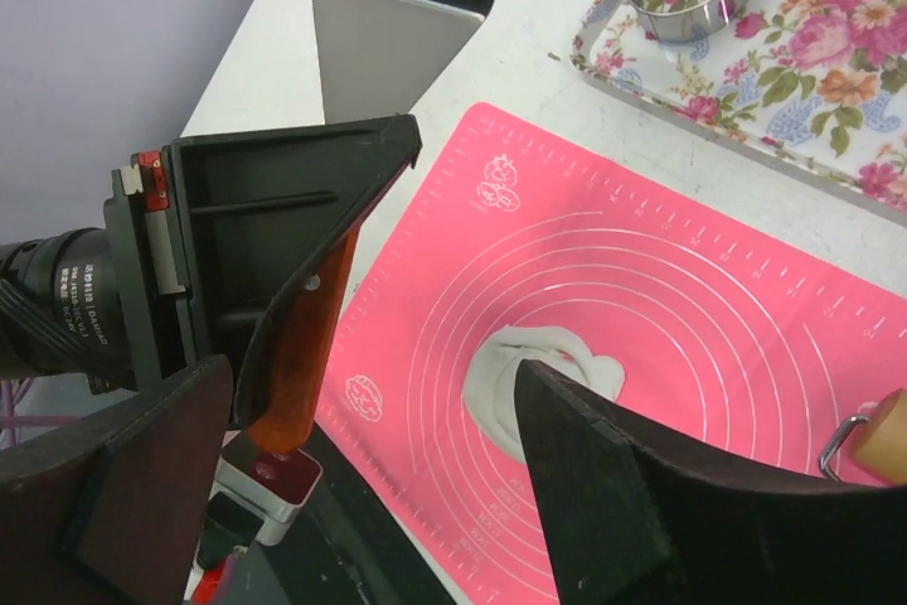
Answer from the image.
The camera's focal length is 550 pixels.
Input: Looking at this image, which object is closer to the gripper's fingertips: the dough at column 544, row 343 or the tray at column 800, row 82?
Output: the dough
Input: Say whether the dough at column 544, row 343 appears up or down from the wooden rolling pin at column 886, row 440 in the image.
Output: up
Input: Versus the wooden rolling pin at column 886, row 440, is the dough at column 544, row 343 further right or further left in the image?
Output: left
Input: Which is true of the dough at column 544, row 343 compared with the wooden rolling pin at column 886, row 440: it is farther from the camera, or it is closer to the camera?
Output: farther
